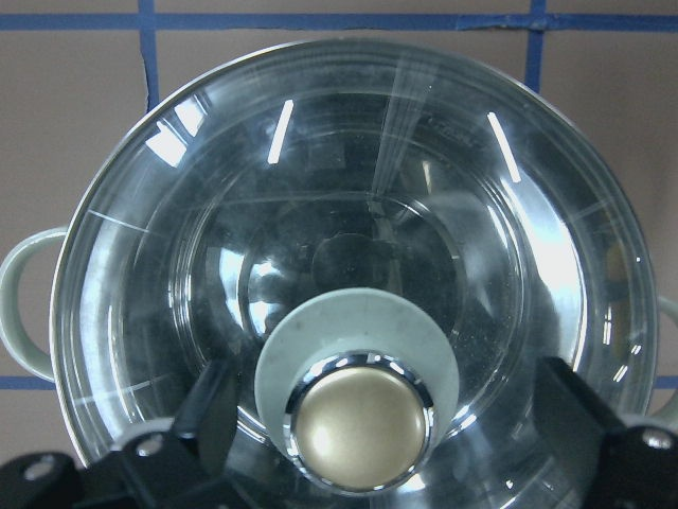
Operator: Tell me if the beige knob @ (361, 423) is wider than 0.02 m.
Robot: Yes.
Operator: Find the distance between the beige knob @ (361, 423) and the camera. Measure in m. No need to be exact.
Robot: 0.14 m.
